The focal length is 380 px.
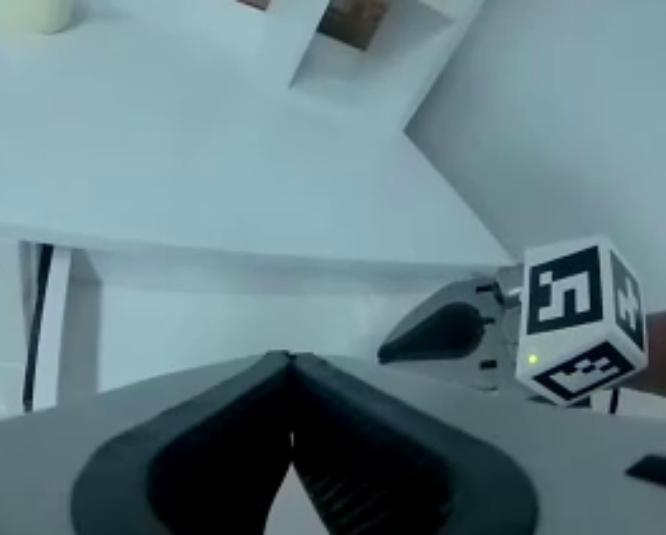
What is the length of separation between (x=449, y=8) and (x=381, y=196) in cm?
42.5

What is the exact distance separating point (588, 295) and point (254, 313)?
34.4cm

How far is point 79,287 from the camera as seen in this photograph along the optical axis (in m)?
0.344

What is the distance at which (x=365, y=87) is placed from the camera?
792 mm

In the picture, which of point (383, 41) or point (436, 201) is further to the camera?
point (383, 41)

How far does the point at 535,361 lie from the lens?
0.223 meters

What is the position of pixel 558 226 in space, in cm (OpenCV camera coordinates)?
(50.8, -7.1, 81.6)

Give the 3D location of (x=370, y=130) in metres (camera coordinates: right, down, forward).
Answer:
(0.074, -0.248, 0.672)

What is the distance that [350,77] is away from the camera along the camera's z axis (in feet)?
2.603

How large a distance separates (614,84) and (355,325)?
0.739 meters

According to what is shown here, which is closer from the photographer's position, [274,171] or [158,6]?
[274,171]

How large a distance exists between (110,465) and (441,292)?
0.314 meters

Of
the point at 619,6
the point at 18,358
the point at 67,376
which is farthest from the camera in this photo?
the point at 619,6

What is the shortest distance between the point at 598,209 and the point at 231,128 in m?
0.752

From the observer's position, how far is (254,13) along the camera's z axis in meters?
0.648

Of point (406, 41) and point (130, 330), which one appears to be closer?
point (130, 330)

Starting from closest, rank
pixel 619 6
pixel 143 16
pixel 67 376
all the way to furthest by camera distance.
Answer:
pixel 67 376
pixel 143 16
pixel 619 6

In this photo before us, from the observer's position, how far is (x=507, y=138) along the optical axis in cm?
90.2

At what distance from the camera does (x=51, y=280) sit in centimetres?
26.1

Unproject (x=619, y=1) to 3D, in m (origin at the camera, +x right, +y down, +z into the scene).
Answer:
(0.660, -0.535, 0.617)

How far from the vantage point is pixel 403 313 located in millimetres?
582

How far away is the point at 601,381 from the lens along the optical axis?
0.233 metres

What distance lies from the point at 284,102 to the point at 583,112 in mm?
668
